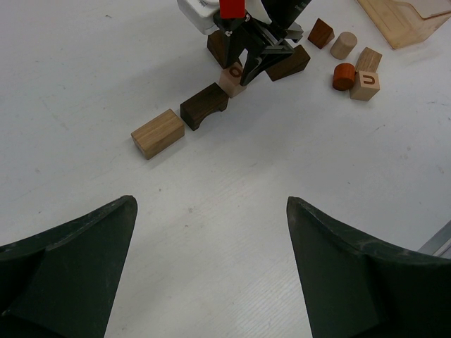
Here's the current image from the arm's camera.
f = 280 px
Input: If you convert top-origin pixel y to y-up coordinates using y' = height - y, which has the smaller y', the dark arch or the reddish wedge?
Output: the dark arch
Input: In a left-right mirrored copy of the photo, which side of the reddish cylinder at (344, 77) is the dark arch on, right or left?
Output: right
Input: After the wrist spins the camera half a turn around its viewing axis, where would the dark arch be relative to the reddish cylinder at (344, 77): right or left?
Output: right
Input: Trimming a strip off just one side edge, which side, right or left, would you crop to cut out the tan block at (158, 133) but keep the tan cylinder at (344, 44)?
Output: left
Input: To nest the tan cylinder at (344, 44) onto the tan block at (158, 133), which horizontal direction must the tan cylinder at (344, 44) move as the camera sees it: left or right?
Output: left
Input: Would you disagree or agree that, from the camera's view, the reddish wedge is not on the gripper's left?
Output: agree
